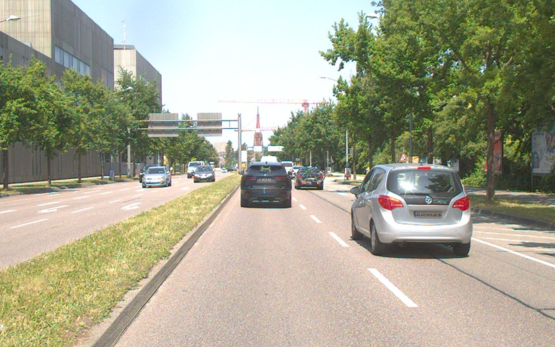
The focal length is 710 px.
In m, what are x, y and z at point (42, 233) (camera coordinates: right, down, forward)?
(-5.42, 1.31, 16.42)

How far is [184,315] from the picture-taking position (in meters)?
7.32

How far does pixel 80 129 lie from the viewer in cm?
6678

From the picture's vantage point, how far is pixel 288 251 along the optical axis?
1298 cm

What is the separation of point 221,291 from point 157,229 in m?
5.51

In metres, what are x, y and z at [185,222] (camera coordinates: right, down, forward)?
(-2.06, 1.05, 16.07)

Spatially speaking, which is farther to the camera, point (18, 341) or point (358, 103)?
point (358, 103)

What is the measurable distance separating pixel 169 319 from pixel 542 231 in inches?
507

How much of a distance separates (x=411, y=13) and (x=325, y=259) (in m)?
17.9

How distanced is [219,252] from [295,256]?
4.51 feet

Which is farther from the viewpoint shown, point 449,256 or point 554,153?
point 554,153

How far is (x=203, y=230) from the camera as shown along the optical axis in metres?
16.3

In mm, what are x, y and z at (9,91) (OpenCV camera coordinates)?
(-17234, -5044, 45609)

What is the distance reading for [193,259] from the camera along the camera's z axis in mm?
11682

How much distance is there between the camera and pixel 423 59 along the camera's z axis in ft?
96.0

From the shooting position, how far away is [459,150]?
5575cm

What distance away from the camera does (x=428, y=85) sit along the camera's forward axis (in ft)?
118

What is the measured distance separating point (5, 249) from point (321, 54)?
95.1 feet

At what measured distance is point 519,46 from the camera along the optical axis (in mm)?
24488

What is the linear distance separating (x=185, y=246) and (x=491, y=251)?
562 centimetres

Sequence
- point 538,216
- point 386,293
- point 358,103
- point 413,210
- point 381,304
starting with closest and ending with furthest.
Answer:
point 381,304
point 386,293
point 413,210
point 538,216
point 358,103

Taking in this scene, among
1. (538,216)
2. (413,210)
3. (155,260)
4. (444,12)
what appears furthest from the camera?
(444,12)

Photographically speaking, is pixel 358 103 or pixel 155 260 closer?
pixel 155 260
